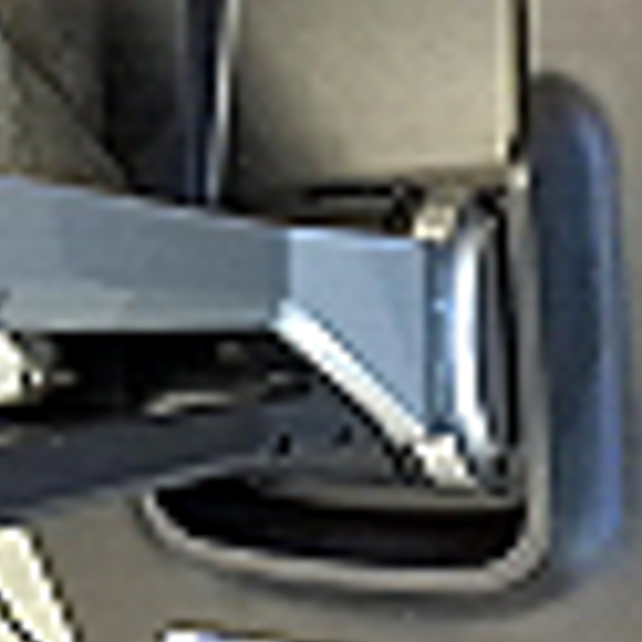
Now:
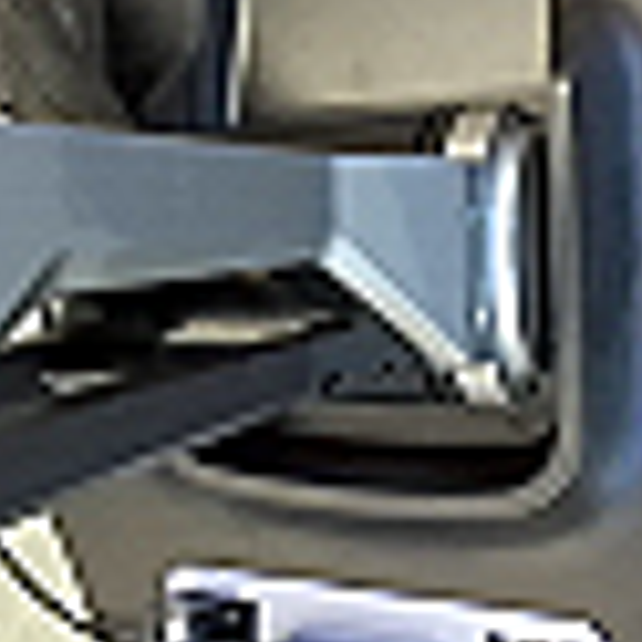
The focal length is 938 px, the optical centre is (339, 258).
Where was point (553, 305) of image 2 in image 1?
[520, 382]
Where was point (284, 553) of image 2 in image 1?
[274, 619]
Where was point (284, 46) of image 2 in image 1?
[266, 117]
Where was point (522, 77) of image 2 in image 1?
[492, 152]
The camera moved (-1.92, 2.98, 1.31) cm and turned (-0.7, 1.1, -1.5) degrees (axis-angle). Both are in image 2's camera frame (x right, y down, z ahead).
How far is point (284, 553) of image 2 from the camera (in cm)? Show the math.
Same point in image 1: (274, 619)
Lens distortion: small
Without the rotation = (274, 619) rotated by (0.7, -1.1, 1.5) degrees = (247, 604)
Parallax in y = 604 − 553 = 51 px
Pixels from centre = 604 − 258 = 346 px
Depth = (focal length × move down − pixels from centre × move ahead) ÷ parallax = (938 × 2.98 − 346 × 1.31) ÷ 51 = (2795.24 − 453.26) ÷ 51 = 2341.98 ÷ 51 = 45.9 cm
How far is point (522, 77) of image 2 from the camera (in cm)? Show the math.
Same point in image 1: (492, 152)
Lens distortion: small
Without the rotation = (492, 152) rotated by (0.7, -1.1, 1.5) degrees = (477, 145)
Parallax in y = 145 − 77 = 68 px
Pixels from centre = 145 − 258 = -113 px
Depth = (focal length × move down − pixels from centre × move ahead) ÷ parallax = (938 × 2.98 − (-113) × 1.31) ÷ 68 = (2795.24 − (-148.03)) ÷ 68 = 2943.27 ÷ 68 = 43.3 cm
